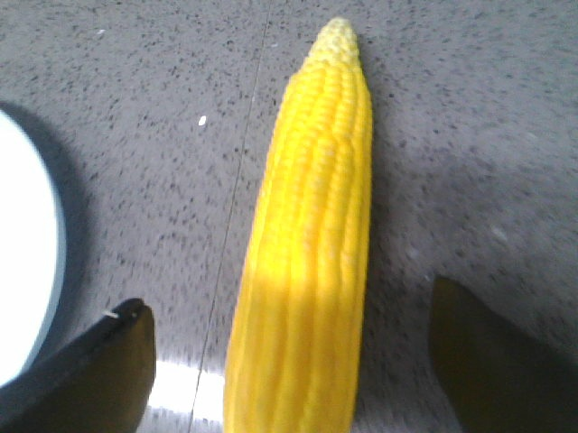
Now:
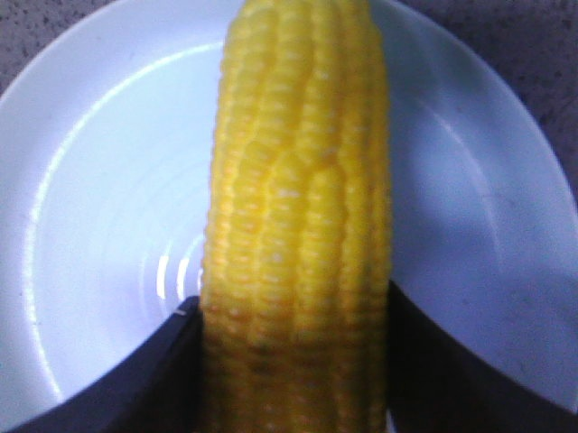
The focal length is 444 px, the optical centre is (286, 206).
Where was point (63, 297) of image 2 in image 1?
out of view
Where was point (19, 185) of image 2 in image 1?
out of view
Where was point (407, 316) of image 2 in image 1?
on the gripper
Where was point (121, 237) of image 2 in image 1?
out of view
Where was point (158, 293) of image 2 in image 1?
out of view
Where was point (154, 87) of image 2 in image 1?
out of view
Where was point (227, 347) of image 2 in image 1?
moved
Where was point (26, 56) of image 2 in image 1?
out of view
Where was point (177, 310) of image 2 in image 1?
on the gripper
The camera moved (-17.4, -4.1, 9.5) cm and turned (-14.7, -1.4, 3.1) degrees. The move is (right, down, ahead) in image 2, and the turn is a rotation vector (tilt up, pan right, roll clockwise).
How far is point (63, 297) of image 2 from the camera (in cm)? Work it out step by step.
Same point in image 1: out of view, so can't triangulate
Depth ≈ 15.1 cm
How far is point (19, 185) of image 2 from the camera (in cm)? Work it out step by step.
Same point in image 1: out of view, so can't triangulate
Depth ≈ 14.5 cm
